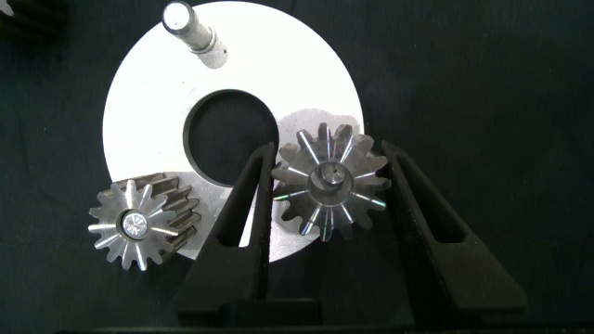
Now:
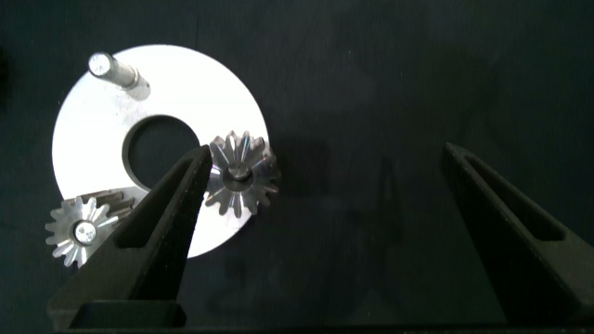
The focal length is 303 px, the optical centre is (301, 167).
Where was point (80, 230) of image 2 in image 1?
[128, 221]
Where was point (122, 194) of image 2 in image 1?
[177, 180]
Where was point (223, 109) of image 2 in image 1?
[314, 92]
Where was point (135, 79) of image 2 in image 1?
[211, 41]
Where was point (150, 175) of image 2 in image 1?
[212, 161]
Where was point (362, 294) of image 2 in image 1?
out of view
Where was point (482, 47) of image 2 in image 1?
out of view
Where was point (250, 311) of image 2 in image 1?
out of view
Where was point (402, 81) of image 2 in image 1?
[553, 81]
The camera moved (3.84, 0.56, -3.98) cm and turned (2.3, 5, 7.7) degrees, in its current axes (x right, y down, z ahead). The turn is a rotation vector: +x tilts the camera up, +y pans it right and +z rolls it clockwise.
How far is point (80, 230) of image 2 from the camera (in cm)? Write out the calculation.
In image 1: (128, 221)
Lens distortion: small
Without the rotation = (128, 221) rotated by (-2.3, -5, -7.7) degrees = (100, 263)
Parallax in y = 263 - 230 = 33 px
Pixels from centre = 263 - 167 = 96 px
Depth = (focal length * move down - pixels from centre * move ahead) / parallax = (303 * 0.56 - 96 * (-3.98)) / 33 = (169.68 - (-382.08)) / 33 = 551.76 / 33 = 16.7 cm
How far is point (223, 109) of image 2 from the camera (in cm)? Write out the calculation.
In image 1: (314, 92)
Lens distortion: small
Without the rotation = (314, 92) rotated by (-2.3, -5, -7.7) degrees = (278, 105)
Parallax in x = 278 - 223 = 55 px
Pixels from centre = 278 - 301 = -23 px
Depth = (focal length * move right - pixels from centre * move ahead) / parallax = (303 * 3.84 - (-23) * (-3.98)) / 55 = (1163.52 - 91.54) / 55 = 1071.98 / 55 = 19.5 cm
